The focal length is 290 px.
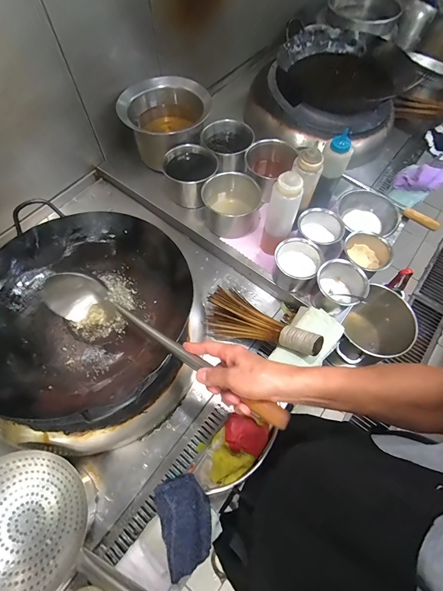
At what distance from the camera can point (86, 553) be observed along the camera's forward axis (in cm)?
49.8

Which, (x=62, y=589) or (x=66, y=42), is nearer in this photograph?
(x=62, y=589)

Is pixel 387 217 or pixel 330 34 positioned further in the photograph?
pixel 330 34

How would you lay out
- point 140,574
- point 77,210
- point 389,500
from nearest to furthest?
point 389,500
point 140,574
point 77,210

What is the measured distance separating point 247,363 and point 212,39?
1.315 meters

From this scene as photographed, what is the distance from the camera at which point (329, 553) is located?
26.4cm

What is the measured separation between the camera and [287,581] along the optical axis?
11.69 inches

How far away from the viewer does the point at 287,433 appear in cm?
60.9

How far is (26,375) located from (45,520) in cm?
28.4

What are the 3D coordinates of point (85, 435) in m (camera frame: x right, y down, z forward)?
(-0.271, 0.280, 0.580)

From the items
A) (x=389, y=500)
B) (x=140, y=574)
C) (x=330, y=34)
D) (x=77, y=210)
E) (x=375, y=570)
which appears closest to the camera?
(x=375, y=570)

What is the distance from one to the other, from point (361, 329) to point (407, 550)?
1029mm

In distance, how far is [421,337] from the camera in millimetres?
1555

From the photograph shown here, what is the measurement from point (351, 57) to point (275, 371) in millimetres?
1216

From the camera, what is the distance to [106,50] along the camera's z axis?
885 millimetres

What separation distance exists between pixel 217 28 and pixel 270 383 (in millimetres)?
1343

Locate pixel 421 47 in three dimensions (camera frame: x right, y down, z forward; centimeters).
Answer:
(84.9, -105.0, 123.5)

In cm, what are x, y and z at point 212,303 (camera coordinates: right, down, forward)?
(-2.3, 2.2, 75.2)

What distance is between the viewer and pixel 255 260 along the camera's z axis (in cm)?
78.7

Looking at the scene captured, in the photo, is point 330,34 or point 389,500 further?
point 330,34

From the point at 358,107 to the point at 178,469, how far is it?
1.163m

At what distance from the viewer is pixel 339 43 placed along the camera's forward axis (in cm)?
102.7

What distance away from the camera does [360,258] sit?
77.2cm
